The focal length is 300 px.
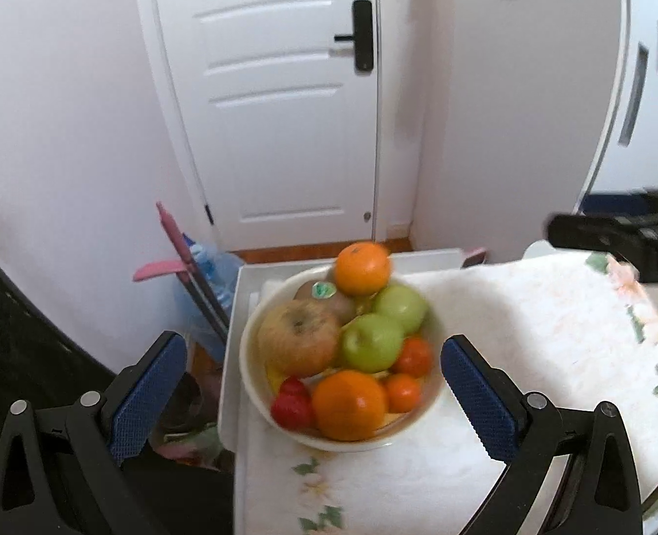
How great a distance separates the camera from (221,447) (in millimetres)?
600

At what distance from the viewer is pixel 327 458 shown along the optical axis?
0.225 meters

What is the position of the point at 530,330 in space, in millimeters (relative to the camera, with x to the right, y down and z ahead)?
(240, 79, 298)

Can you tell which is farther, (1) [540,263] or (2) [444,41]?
(2) [444,41]

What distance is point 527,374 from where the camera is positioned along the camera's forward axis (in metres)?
0.262

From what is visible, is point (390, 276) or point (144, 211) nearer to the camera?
point (390, 276)

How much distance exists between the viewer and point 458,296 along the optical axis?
0.339 meters

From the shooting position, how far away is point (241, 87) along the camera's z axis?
90.4 cm

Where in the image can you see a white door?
[278,96]

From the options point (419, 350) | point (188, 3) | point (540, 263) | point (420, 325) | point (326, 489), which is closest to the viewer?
point (326, 489)

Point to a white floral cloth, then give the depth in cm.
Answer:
(538,341), 28.6 cm

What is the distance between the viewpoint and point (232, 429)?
0.756 feet

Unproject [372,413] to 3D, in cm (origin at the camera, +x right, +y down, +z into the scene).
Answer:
(3.4, 11.2, 21.1)

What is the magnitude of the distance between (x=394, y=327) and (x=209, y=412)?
81.0cm

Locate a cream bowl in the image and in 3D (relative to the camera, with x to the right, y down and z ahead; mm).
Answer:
(259,390), at (-59, 108, 242)

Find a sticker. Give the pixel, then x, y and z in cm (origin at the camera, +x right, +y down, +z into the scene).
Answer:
(322, 295), at (-0.6, 2.7, 29.7)

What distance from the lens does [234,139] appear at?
3.455 ft

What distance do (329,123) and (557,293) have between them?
3.194ft

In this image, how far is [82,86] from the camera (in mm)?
451

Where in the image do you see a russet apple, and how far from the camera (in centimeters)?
[300,339], 23.6 centimeters

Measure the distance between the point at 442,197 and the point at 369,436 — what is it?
982 millimetres

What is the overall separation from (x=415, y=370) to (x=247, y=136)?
3.509 ft
